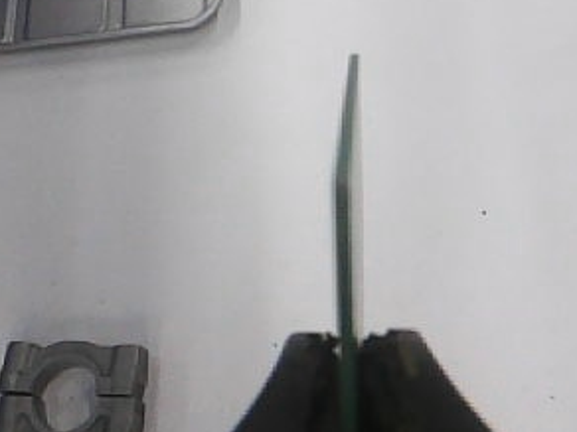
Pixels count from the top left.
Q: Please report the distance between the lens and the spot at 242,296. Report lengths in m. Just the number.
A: 0.366
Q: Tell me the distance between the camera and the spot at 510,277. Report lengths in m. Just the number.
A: 0.349
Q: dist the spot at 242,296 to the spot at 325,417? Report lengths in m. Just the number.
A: 0.265
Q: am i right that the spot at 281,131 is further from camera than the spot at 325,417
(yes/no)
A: yes
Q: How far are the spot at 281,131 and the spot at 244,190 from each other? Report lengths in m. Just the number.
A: 0.029
